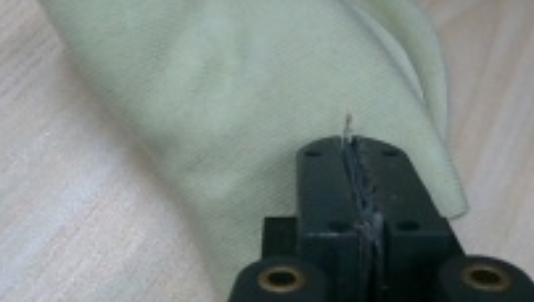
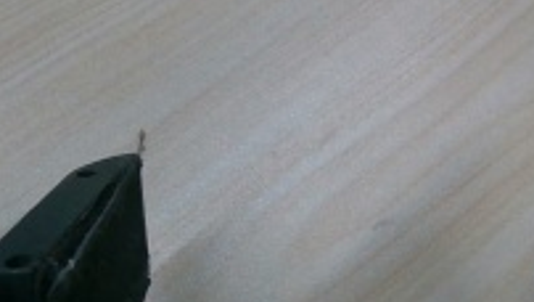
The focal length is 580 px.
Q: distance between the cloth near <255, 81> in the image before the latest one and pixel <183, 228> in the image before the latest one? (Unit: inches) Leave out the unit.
1.6

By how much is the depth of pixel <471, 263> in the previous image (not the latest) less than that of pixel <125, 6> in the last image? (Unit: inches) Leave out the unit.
3.2

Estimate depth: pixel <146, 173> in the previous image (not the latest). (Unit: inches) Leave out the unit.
5.0

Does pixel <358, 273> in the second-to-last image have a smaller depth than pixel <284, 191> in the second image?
Yes.

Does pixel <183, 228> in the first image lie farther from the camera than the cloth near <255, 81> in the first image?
Yes.

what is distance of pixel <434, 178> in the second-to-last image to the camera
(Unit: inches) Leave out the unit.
4.0

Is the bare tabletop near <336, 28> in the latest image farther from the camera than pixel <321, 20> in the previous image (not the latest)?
Yes.

